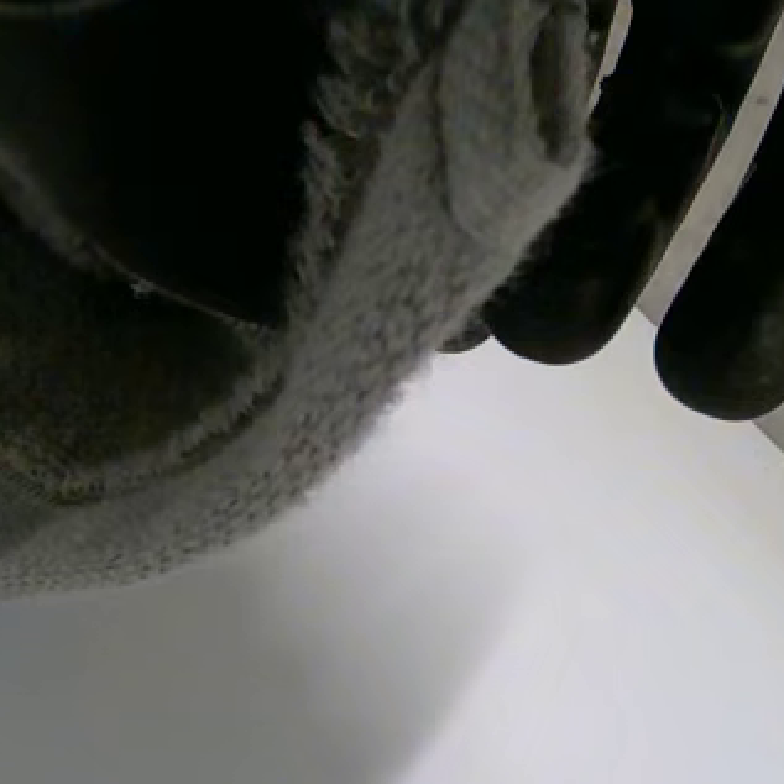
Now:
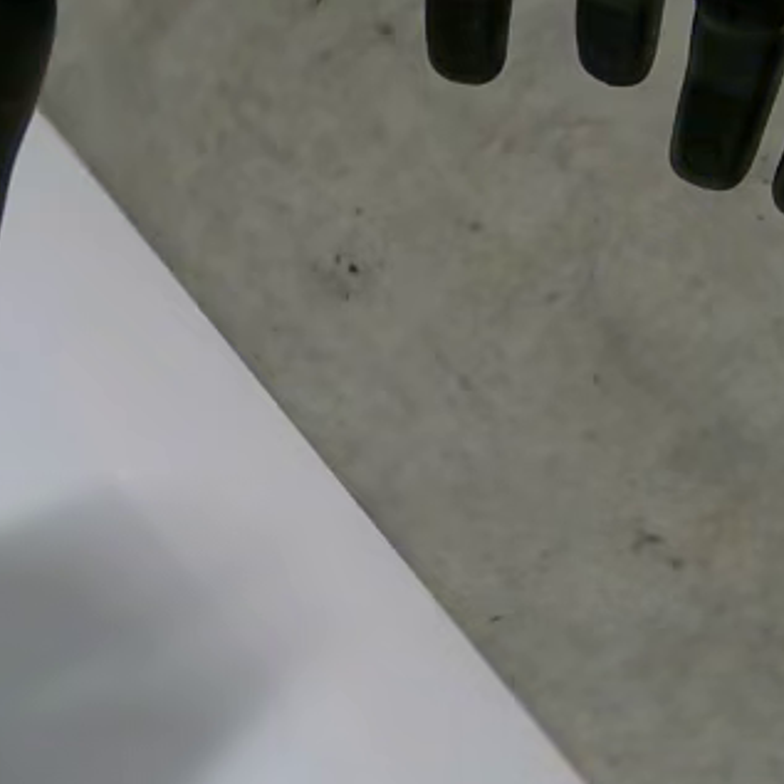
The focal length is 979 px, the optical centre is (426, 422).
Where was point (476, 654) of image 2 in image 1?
out of view
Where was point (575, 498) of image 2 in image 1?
out of view
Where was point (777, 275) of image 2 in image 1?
out of view
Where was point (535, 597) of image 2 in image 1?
out of view
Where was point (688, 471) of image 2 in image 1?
out of view
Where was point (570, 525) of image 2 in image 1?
out of view
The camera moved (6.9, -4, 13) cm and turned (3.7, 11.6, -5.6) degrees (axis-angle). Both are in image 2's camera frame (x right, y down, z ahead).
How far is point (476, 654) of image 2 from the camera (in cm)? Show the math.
In image 1: out of view, so can't triangulate
Depth by eye ≈ 51.0 cm
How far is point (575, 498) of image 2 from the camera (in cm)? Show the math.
In image 1: out of view, so can't triangulate
Depth by eye ≈ 49.4 cm
